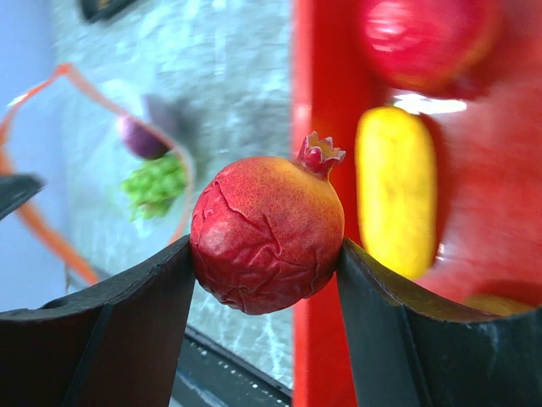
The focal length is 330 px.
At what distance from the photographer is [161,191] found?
1.381ft

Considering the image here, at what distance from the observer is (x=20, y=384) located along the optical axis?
0.05 meters

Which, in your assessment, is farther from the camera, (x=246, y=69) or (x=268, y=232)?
(x=246, y=69)

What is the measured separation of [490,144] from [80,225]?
2.447 ft

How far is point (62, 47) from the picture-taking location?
2.093ft

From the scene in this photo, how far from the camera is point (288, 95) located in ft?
1.04

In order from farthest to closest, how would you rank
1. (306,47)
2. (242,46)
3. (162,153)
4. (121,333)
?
(162,153)
(242,46)
(306,47)
(121,333)

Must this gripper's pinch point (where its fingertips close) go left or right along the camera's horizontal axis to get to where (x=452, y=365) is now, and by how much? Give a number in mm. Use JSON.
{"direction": "right", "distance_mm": 34}

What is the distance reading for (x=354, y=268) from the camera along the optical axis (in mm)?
111

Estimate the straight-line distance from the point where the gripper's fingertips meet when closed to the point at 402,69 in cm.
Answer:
12.5

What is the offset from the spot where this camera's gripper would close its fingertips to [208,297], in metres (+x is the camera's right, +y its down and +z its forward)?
(-0.086, 0.107, 0.290)

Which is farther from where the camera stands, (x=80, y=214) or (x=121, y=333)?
(x=80, y=214)

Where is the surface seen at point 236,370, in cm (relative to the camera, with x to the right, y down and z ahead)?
(-5.2, 21.5, 42.3)

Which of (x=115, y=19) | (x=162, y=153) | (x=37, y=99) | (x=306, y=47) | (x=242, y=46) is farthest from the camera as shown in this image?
(x=37, y=99)

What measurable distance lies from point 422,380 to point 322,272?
0.204 feet

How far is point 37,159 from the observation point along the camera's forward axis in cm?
69.4

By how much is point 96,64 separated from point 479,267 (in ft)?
2.05

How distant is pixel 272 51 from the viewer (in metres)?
0.32

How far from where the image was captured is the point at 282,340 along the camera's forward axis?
36.6cm

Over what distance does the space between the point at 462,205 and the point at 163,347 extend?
21.1cm

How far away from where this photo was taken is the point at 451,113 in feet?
0.74

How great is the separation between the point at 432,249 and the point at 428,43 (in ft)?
0.43

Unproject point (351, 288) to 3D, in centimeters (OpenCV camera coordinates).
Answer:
(2.6, 3.0, 11.5)

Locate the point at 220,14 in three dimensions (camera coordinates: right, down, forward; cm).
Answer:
(-6.2, -20.4, 36.0)

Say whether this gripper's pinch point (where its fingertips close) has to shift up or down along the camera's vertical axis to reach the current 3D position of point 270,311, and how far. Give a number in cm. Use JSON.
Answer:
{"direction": "down", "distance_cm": 2.4}

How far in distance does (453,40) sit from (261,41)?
208 millimetres

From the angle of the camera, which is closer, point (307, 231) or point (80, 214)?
point (307, 231)
